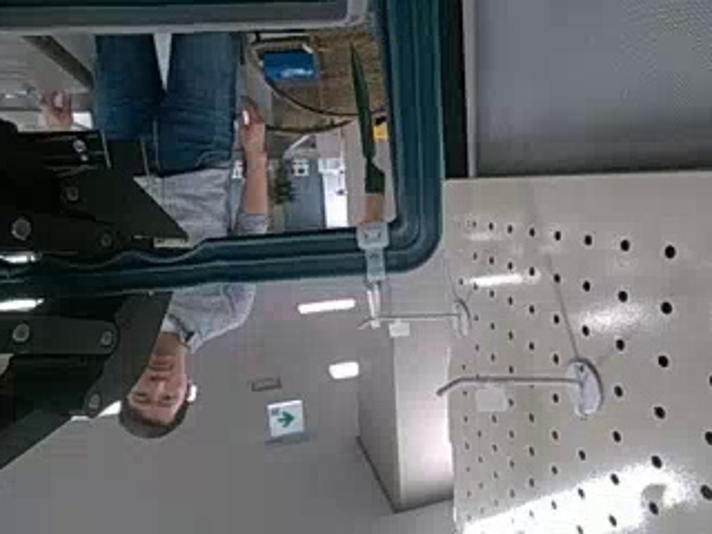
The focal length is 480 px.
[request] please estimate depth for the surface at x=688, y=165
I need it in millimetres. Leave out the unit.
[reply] 247
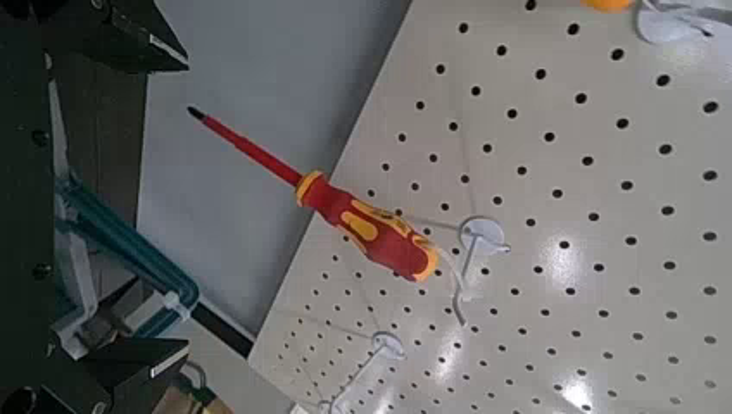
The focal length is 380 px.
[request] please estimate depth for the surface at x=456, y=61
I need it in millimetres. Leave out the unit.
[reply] 252
